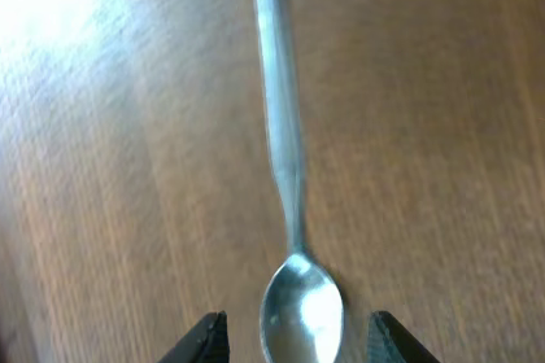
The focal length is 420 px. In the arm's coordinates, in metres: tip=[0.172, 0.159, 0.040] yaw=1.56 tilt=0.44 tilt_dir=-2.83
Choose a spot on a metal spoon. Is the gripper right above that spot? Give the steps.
Metal spoon: pixel (301, 310)
Spot straight below the gripper: (320, 279)
Error right in the image ≈ -0.006 m
Error up in the image ≈ -0.010 m
Image right, in the arm's axes = (cos(yaw), sin(yaw)) = (cos(1.56), sin(1.56)) = (0.011, 1.000)
Image up, in the arm's axes = (-sin(yaw), cos(yaw)) = (-1.000, 0.011)
Move = error right · image right + error up · image up = -0.006 · (0.011, 1.000) + (-0.010) · (-1.000, 0.011) = (0.010, -0.006) m
Goal = tip + move = (0.172, 0.159) + (0.010, -0.006) = (0.182, 0.153) m
Distance to move = √(0.010² + (-0.006)²) = 0.012 m
Lined up (within 0.02 m)? 0.012 < 0.02, so yes
